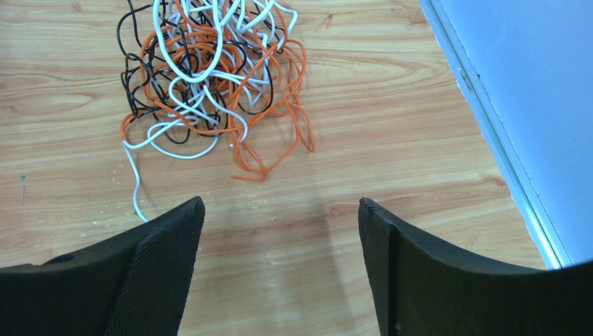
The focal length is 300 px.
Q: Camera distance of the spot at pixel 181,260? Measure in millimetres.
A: 117 mm.
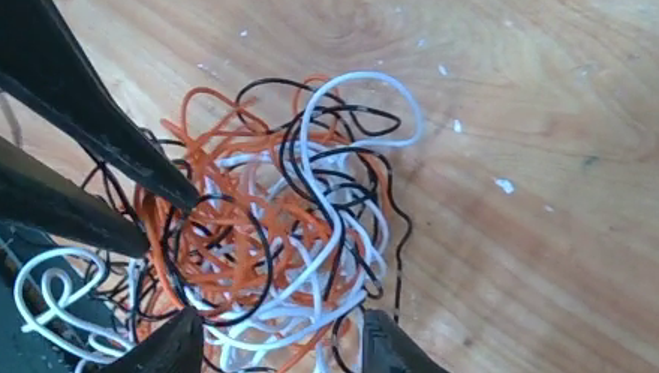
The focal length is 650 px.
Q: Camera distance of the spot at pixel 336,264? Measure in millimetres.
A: 208 mm.
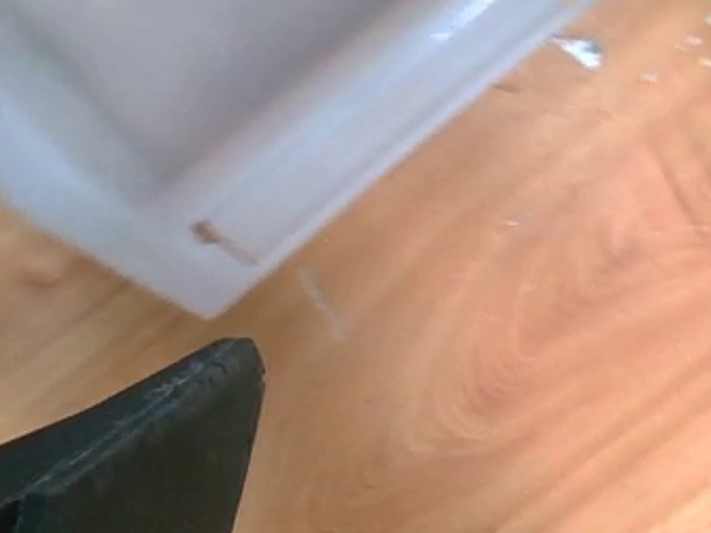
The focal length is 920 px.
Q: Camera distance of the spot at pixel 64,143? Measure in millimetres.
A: 153 mm.
